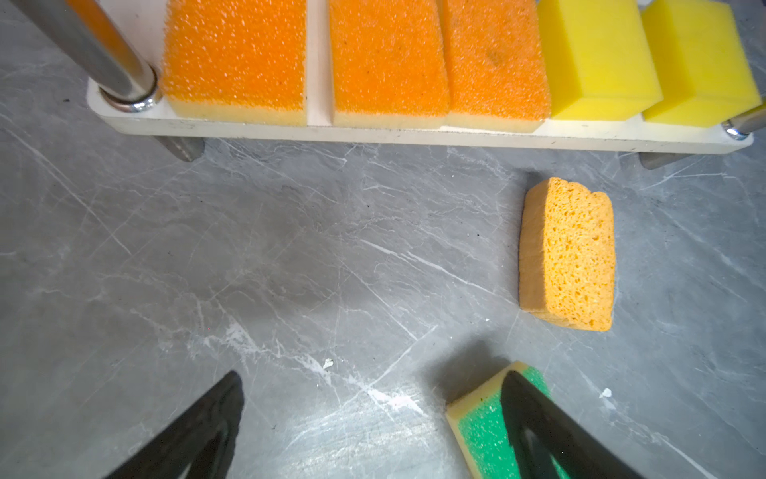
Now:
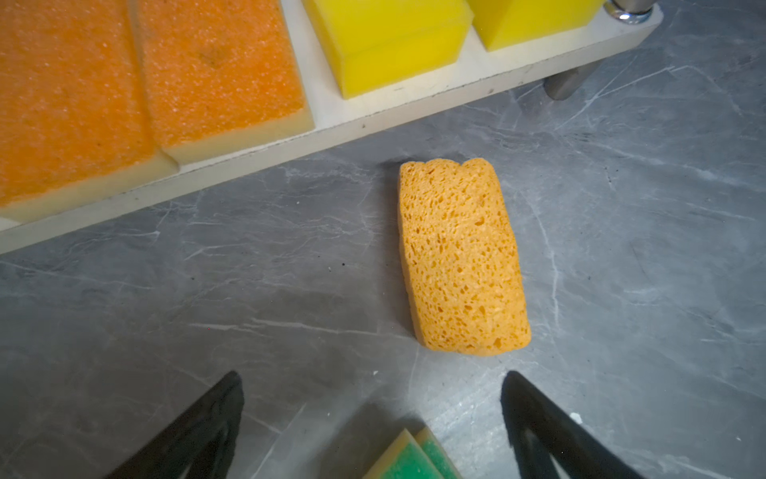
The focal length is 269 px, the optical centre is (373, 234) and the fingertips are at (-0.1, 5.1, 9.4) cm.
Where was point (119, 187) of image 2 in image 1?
[402, 125]
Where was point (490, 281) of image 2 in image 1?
[594, 280]
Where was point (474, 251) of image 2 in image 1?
[588, 257]
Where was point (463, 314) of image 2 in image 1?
[574, 297]
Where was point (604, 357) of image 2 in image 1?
[634, 359]
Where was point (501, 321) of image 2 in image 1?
[596, 309]
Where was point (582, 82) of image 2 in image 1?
[669, 163]
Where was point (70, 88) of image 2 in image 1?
[401, 43]
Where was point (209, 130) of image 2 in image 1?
[487, 111]
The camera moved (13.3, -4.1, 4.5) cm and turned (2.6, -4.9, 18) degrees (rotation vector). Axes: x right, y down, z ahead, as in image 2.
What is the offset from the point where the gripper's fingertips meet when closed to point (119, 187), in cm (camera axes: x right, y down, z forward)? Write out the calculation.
Same point in image 1: (402, 125)
Lens distortion: small
Without the rotation = (402, 125) rotated by (-2.6, 4.9, -18) degrees = (391, 131)
Shift in x = 391 − 119 = 272 px
Pixels from centre = 391 − 373 = 18 px
Depth = (focal length × move right − pixels from centre × move ahead) / shift = (269 × 13.3 − 18 × 4.5) / 272 = (3577.7 − 81) / 272 = 3496.7 / 272 = 12.9 cm
Right of the camera ≈ -12.2 cm
Down from the camera ≈ -2.1 cm
Offset = (right, down, depth) − fingertips = (-12.2, -2.1, 12.9) − (-0.1, 5.1, 9.4) = (-12.1, -7.2, 3.5) cm
Between the fingers? no
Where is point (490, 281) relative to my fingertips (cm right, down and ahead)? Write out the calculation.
Same point in image 1: (594, 280)
Lens distortion: small
Without the rotation = (594, 280) rotated by (-2.6, 4.9, -18) degrees = (642, 216)
Shift in x = 642 − 490 = 152 px
Pixels from centre = 642 − 373 = 269 px
Depth = (focal length × move right − pixels from centre × move ahead) / shift = (269 × 13.3 − 269 × 4.5) / 152 = (3577.7 − 1210.5) / 152 = 2367.2 / 152 = 15.6 cm
Right of the camera ≈ 6.8 cm
Down from the camera ≈ 2.5 cm
Offset = (right, down, depth) − fingertips = (6.8, 2.5, 15.6) − (-0.1, 5.1, 9.4) = (6.9, -2.6, 6.2) cm
Between the fingers? no
